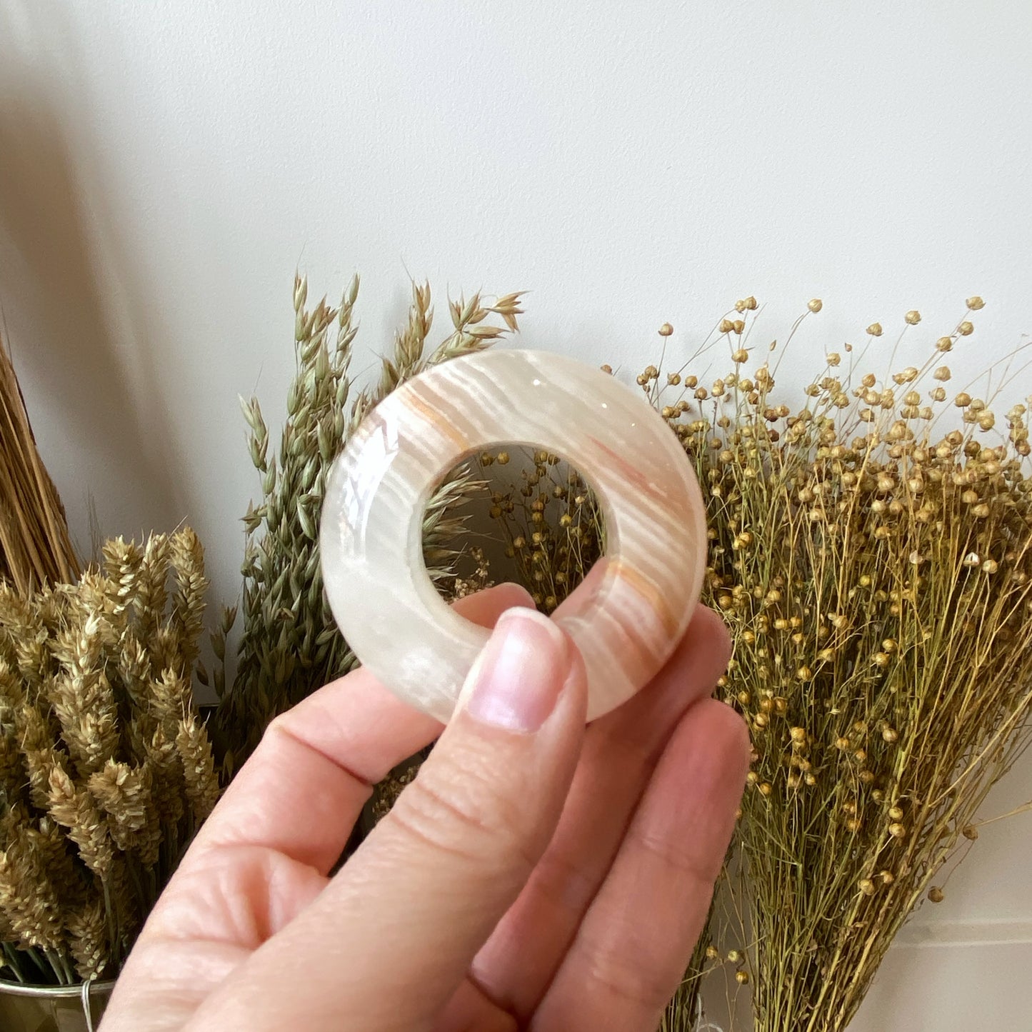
What's the distance from my viewpoint to the stone ring at (475, 424)?
1: 721 mm
2: 344 mm
3: 164 mm
4: 78 mm
3

In three-dimensional space, how far apart are the point at (373, 478) and the stone ring at (475, 424)?
1: 59 mm
2: 31 mm
3: 16 mm
3

Looking at this photo, what's the depth of the point at (373, 478)?
1: 95 mm
2: 165 mm
3: 287 mm
4: 55 mm
2

Tell me the distance between the camera and the point at (254, 152).
1: 139 mm
2: 397 mm
3: 235 mm
4: 669 mm
3

Camera distance of the point at (510, 660)?
1: 89 mm
2: 153 mm
2

Distance from the point at (285, 560) to the point at (254, 152)?
1: 268 mm
2: 123 mm
3: 181 mm
4: 83 mm
4

So how far away from us is the point at (285, 560) in this picture?
1: 444 mm
2: 236 mm
3: 1566 mm
4: 833 mm
2

